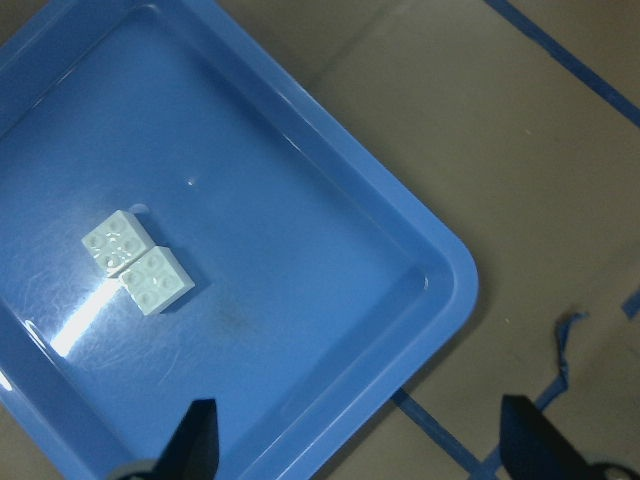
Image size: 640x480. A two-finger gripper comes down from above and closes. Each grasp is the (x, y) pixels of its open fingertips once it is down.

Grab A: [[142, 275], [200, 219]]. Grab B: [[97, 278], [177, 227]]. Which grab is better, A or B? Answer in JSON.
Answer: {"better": "B", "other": "finger_hits_object"}

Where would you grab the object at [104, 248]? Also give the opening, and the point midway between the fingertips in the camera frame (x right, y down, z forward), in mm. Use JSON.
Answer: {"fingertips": [[109, 292], [178, 232]], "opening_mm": 60, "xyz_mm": [-121, 17, 307]}

